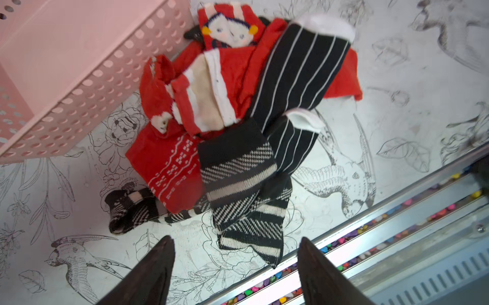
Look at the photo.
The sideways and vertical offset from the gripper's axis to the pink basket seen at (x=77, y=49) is 24cm left and 10cm up.
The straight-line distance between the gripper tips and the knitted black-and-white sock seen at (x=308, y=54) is 17cm.
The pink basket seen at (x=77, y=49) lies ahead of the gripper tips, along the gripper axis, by 23cm.
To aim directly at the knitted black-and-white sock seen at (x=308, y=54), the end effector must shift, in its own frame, up.
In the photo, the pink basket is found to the left of the gripper.
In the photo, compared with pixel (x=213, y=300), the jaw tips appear higher.
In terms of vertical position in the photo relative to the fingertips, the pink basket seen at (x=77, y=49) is further up.
